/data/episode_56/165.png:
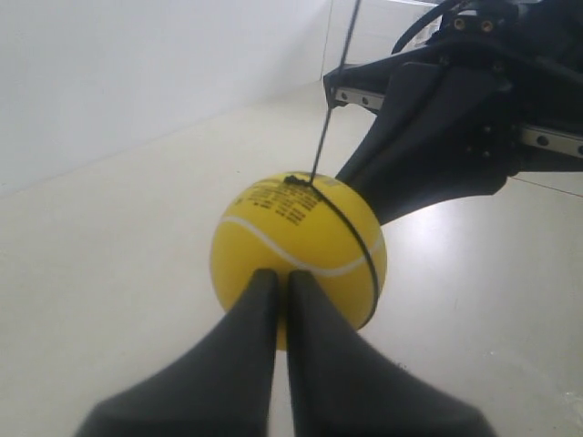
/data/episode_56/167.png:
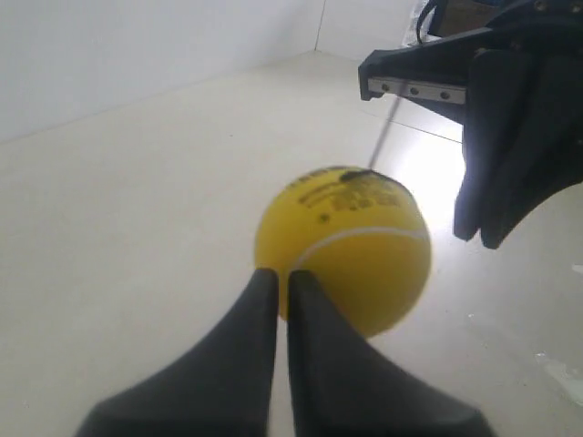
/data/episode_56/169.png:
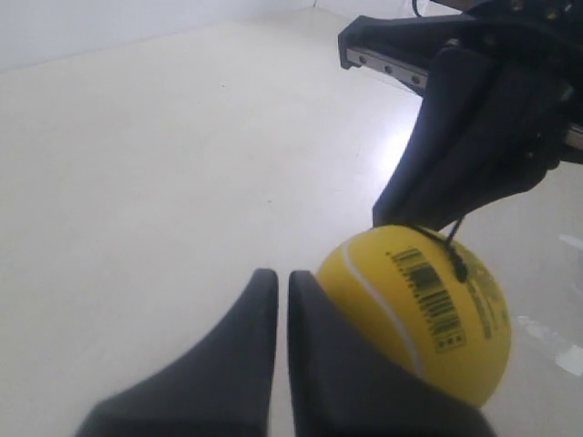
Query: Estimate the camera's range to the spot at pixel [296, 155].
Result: 20.2 in
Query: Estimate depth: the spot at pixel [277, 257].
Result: 14.5 in
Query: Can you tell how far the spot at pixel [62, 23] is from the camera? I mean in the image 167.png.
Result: 20.5 in
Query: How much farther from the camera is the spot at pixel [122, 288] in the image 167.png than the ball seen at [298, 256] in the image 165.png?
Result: 9.3 in
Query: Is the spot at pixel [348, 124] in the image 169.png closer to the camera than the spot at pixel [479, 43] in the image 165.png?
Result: no
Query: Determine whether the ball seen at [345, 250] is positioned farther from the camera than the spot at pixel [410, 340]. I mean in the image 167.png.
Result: no
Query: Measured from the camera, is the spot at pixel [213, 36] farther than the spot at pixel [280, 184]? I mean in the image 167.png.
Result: yes
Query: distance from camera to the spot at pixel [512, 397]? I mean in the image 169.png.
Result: 12.4 in
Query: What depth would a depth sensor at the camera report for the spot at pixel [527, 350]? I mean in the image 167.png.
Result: 15.1 in
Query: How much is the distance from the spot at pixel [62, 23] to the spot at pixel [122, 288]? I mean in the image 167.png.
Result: 13.4 in
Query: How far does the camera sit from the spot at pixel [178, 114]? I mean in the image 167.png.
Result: 26.9 in
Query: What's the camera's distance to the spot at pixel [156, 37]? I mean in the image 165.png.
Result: 25.0 in
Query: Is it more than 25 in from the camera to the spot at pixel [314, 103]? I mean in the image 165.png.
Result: yes
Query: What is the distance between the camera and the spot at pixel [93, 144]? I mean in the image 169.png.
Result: 17.2 in
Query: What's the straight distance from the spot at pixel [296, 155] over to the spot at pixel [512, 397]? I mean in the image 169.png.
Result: 12.2 in
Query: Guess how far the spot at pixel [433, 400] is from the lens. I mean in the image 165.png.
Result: 2.4 in
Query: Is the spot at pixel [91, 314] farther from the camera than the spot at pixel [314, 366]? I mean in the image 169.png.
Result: yes
